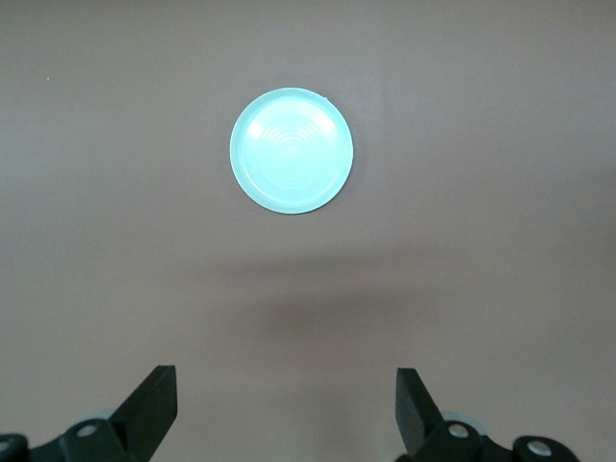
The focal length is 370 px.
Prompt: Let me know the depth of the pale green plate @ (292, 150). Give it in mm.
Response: 566 millimetres.

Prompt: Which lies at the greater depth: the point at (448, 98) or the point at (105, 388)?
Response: The point at (105, 388).

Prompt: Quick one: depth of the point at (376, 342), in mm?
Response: 618 millimetres.

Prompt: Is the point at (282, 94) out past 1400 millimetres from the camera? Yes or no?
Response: No.

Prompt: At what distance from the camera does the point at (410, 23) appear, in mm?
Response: 528 millimetres.

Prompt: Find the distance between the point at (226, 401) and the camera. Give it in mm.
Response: 649 millimetres.

